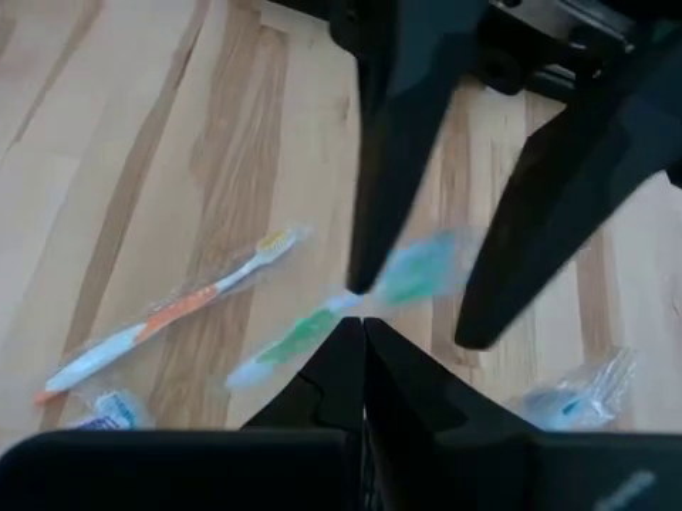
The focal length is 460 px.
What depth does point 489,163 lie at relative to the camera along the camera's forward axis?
1.371 feet

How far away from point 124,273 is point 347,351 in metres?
0.242

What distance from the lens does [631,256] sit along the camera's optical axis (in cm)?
43.0

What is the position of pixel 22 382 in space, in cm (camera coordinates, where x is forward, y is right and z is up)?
(24.5, -17.7, -7.1)

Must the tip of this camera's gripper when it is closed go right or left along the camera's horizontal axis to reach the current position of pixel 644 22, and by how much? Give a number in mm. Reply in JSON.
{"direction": "right", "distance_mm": 62}

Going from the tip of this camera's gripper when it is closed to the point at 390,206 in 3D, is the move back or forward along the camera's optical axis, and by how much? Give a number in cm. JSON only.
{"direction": "back", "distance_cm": 2.0}

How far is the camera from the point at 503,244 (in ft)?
0.336

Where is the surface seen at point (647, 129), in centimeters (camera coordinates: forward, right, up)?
(9.1, 5.9, 2.4)

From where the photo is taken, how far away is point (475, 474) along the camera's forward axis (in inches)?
1.84

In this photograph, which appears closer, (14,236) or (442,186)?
(14,236)

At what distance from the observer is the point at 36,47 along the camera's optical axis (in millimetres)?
321

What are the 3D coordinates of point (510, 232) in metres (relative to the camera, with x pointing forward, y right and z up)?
(0.103, 0.037, 0.005)

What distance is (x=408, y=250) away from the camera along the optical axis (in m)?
0.357

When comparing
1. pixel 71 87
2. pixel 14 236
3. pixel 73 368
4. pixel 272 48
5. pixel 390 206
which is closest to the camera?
pixel 390 206

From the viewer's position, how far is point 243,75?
14.55 inches

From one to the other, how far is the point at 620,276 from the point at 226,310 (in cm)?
34.2

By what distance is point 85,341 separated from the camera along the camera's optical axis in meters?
0.263

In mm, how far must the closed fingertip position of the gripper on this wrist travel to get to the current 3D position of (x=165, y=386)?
201

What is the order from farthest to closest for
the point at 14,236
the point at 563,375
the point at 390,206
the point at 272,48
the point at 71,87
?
the point at 272,48 > the point at 563,375 > the point at 71,87 > the point at 14,236 > the point at 390,206

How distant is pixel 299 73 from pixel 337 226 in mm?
143

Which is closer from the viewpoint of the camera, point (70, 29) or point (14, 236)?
point (14, 236)

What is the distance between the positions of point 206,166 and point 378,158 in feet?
0.869

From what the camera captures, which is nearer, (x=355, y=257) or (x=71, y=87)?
(x=355, y=257)

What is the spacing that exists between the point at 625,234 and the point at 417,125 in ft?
1.404

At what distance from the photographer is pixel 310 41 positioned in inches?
15.95

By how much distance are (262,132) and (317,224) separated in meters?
0.086

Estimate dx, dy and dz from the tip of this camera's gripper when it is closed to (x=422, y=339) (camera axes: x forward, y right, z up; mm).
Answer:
(224, 53, -42)
